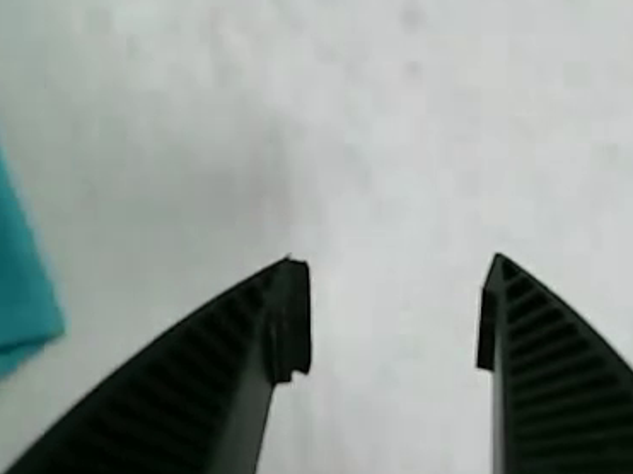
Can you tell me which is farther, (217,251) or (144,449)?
(217,251)

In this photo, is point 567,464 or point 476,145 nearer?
point 567,464

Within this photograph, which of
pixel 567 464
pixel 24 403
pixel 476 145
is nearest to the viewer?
pixel 567 464

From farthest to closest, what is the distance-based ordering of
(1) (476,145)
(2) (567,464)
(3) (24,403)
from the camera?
(3) (24,403) > (1) (476,145) > (2) (567,464)

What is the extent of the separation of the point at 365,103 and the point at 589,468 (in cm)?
11.4

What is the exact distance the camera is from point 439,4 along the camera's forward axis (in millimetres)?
174

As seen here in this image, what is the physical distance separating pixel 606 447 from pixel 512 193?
9.6cm

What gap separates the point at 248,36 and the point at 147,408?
11.3 centimetres

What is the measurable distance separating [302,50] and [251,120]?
0.071 ft

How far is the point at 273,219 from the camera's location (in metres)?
0.194

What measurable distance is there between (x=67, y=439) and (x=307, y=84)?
11.3 centimetres

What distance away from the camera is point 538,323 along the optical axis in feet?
0.368

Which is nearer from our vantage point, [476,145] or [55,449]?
[55,449]

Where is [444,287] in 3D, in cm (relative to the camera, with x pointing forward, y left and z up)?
(18.6, -3.1, -1.2)

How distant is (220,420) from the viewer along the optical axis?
3.84 inches

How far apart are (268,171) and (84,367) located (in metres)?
0.077

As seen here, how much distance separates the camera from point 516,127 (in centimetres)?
17.5

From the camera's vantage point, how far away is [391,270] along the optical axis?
0.620ft

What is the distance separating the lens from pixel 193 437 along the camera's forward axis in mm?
95

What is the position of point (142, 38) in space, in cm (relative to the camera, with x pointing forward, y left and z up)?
(19.4, 4.4, 5.0)

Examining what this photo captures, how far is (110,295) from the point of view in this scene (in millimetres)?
211

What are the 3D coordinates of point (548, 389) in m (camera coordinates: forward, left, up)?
(0.098, -0.029, -0.019)

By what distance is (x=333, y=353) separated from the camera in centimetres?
19.7
